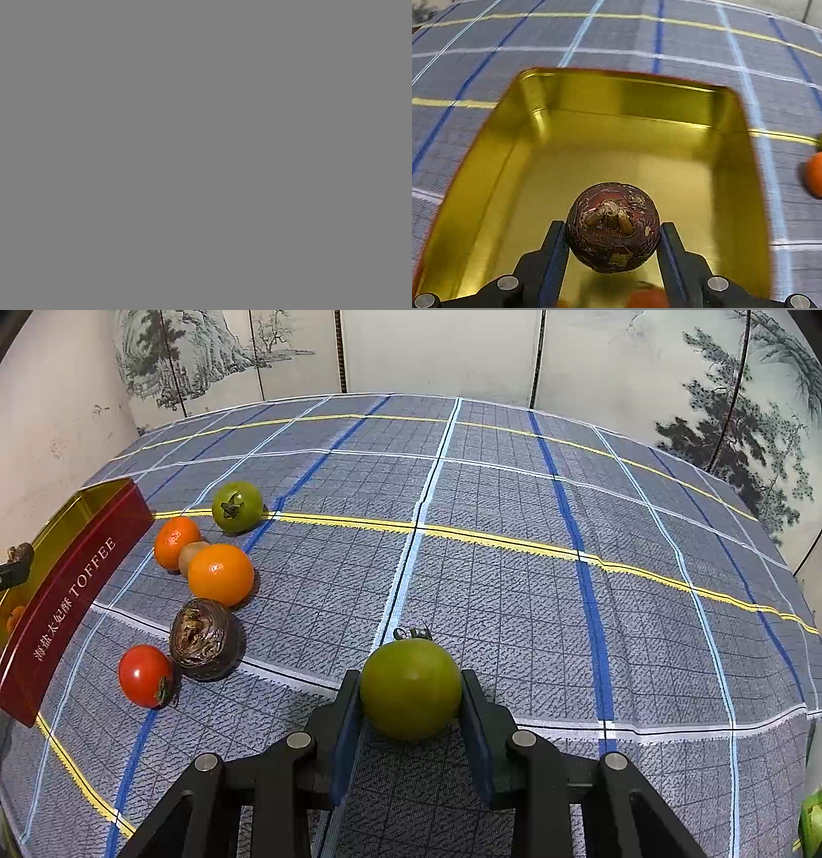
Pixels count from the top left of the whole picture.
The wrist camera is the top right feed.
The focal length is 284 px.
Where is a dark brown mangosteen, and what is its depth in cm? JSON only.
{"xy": [613, 233], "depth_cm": 10.5}
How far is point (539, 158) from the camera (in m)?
0.220
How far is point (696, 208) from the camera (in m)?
0.192
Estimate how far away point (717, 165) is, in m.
0.215
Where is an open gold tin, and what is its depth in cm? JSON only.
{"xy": [518, 138], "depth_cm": 22.0}
